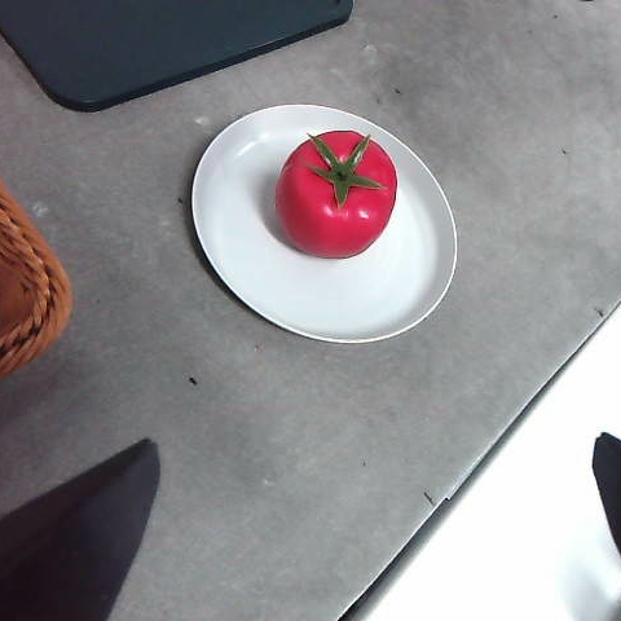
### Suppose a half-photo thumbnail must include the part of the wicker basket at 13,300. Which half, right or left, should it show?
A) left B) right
A) left

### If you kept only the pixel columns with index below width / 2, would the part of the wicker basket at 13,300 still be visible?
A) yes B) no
A) yes

